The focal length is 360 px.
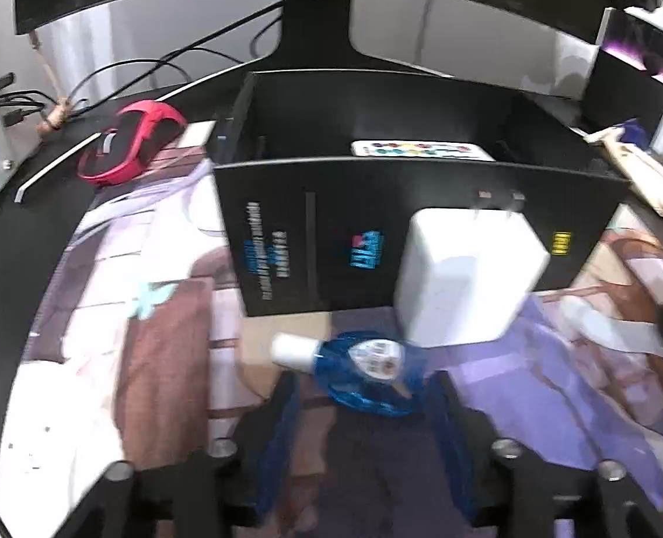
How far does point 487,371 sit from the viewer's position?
0.134 m

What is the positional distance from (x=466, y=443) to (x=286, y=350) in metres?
0.077

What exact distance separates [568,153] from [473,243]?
11.4cm

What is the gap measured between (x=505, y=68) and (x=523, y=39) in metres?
0.066

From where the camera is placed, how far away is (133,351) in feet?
0.452

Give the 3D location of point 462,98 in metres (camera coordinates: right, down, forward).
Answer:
(0.082, -0.111, 0.201)

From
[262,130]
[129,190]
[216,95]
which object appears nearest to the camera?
[262,130]

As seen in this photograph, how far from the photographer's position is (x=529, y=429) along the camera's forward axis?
0.114 m

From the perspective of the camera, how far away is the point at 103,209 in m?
0.212

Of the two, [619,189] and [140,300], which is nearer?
[619,189]

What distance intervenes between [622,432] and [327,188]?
0.531 feet

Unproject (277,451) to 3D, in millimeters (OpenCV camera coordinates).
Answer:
(-14, 45, 80)

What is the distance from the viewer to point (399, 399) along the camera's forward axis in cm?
11.8

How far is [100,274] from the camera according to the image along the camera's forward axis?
0.557 ft

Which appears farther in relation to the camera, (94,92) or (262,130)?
(94,92)

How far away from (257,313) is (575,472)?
13.0cm

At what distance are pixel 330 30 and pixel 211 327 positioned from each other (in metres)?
0.402

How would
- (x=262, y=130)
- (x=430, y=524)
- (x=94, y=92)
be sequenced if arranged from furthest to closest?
(x=94, y=92), (x=262, y=130), (x=430, y=524)

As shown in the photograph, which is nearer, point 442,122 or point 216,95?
point 442,122

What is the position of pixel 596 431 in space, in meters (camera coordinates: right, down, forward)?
(0.112, 0.068, 0.110)

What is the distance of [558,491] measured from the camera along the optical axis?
55 millimetres

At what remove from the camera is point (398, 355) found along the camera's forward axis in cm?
11.9

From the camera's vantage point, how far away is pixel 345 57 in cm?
40.9
